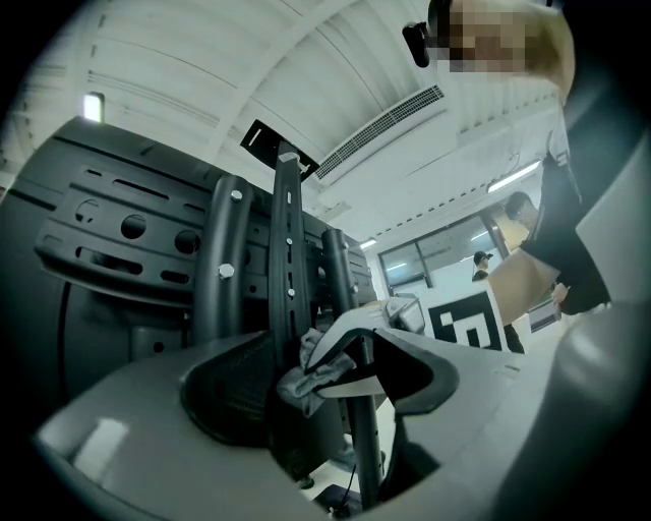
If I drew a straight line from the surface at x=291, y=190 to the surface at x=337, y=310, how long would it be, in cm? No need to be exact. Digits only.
27

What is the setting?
It is a large indoor room with a white beamed ceiling, strip lights and interior windows.

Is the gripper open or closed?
Closed on something soft

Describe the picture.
A wrist-camera view shows a gripper holding a crumpled grey cloth beside the black poles and back of a large screen on a stand, with people and a black-and-white marker in the background.

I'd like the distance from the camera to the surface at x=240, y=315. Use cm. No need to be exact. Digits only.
13

